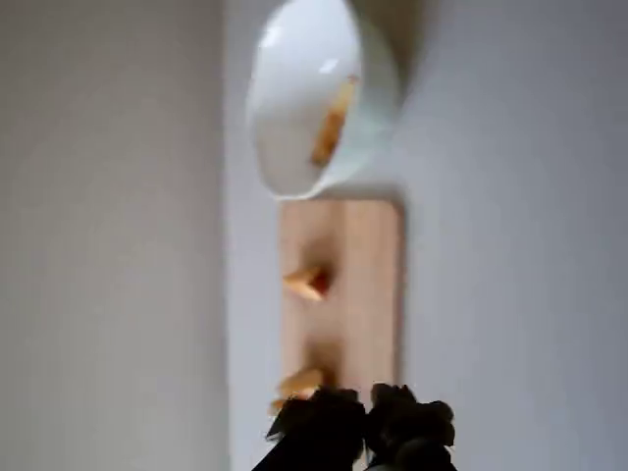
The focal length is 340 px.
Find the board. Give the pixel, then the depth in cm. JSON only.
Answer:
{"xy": [368, 255], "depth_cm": 21.7}

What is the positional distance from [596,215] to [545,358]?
64 millimetres

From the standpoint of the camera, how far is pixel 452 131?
0.556 ft

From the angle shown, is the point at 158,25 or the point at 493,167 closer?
the point at 493,167

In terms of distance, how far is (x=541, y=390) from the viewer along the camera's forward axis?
0.153 metres

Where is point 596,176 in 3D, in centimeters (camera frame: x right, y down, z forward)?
(11.5, -3.0, 12.6)

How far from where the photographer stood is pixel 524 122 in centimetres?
14.3

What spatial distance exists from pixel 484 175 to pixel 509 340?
78 mm

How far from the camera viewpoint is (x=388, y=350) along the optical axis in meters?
0.218

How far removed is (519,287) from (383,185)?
9.1 cm

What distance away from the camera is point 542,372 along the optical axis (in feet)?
0.496

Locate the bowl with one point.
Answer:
(284,147)

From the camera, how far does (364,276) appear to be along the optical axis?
223mm

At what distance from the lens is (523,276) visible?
0.496ft

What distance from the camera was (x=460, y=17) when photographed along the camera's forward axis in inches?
6.29

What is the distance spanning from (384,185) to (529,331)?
10.6 cm

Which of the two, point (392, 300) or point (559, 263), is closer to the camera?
point (559, 263)

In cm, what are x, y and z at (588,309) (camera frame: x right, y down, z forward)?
(11.8, 2.0, 13.3)

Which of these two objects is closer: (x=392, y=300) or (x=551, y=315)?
(x=551, y=315)
